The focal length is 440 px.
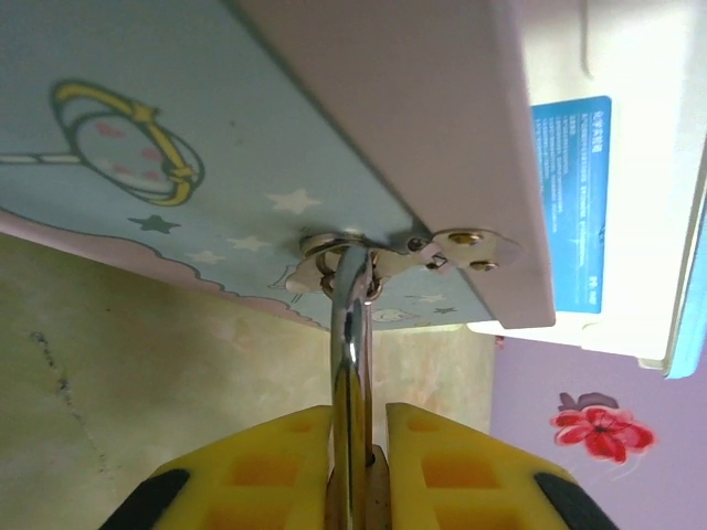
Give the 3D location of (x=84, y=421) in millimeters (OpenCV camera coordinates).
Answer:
(-57, 33, 90)

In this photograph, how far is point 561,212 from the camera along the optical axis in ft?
0.988

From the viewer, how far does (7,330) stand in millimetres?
78

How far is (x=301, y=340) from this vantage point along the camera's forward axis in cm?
16.6

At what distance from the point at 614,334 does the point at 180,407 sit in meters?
0.354

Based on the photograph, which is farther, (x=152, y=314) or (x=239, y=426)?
(x=239, y=426)

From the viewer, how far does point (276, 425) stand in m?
0.080

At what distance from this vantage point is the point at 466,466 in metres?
0.071

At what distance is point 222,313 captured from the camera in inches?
5.06

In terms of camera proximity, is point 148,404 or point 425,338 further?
point 425,338

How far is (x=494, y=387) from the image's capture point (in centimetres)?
65.4

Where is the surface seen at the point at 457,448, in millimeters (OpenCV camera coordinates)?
(17, 30, 71)

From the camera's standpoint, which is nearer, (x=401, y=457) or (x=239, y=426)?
(x=401, y=457)

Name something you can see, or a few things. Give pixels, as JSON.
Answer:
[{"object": "small metal hasp", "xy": [391, 263]}]

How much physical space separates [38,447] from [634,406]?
0.675 m

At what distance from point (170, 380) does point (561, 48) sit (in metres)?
0.253

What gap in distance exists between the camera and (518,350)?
66.7 centimetres

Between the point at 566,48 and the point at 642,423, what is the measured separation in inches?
20.88
